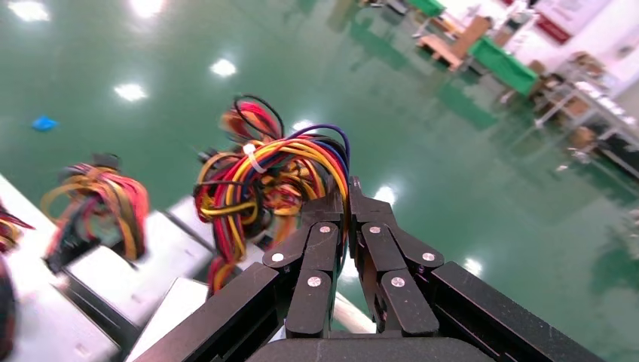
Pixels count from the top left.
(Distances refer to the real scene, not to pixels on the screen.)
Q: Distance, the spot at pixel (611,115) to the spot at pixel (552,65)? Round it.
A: Around 4 feet, point to point.
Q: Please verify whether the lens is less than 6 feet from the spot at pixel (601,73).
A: No.
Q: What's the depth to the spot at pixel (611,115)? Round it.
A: Its depth is about 13 feet.
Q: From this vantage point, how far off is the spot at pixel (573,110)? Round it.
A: Around 15 feet.
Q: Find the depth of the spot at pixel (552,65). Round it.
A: Estimated at 15 feet.
